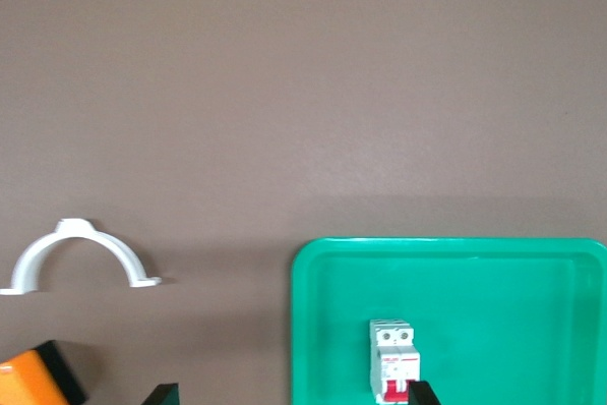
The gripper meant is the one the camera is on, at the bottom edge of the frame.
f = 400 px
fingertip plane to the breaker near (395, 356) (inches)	7.4
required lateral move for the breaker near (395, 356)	right
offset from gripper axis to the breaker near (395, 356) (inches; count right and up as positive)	3.2, -2.5
